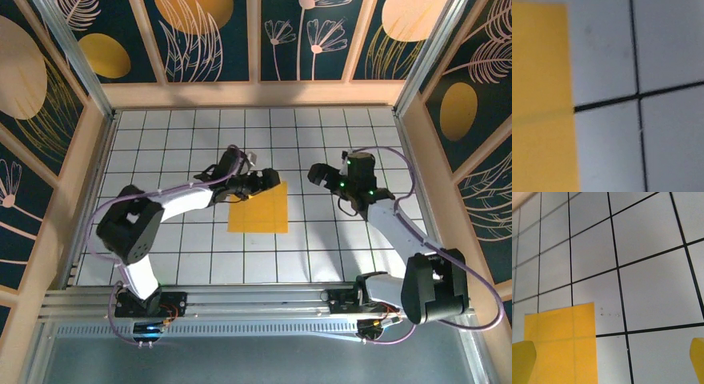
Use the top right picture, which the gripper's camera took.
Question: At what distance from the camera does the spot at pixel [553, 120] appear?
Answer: The spot at pixel [553, 120] is at a depth of 19.5 centimetres.

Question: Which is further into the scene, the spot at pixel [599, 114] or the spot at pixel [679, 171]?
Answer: Between the spot at pixel [599, 114] and the spot at pixel [679, 171], the one lying at greater depth is the spot at pixel [679, 171].

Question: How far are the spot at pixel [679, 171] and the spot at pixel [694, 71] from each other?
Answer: The straight-line distance between the spot at pixel [679, 171] and the spot at pixel [694, 71] is 7.4 centimetres.

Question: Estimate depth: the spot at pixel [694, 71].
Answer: The camera sees the spot at pixel [694, 71] at a depth of 28.5 centimetres.

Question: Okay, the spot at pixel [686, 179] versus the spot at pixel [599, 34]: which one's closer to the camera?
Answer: Of the spot at pixel [599, 34] and the spot at pixel [686, 179], the one nearer the lens is the spot at pixel [599, 34].

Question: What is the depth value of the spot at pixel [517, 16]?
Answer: From the lens, the spot at pixel [517, 16] is about 18.0 centimetres away.

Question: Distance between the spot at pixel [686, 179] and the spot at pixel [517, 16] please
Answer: Taking depth into account, the spot at pixel [686, 179] and the spot at pixel [517, 16] are 17.2 centimetres apart.

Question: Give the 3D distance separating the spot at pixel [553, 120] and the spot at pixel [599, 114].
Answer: From the spot at pixel [553, 120] to the spot at pixel [599, 114] it is 3.1 centimetres.

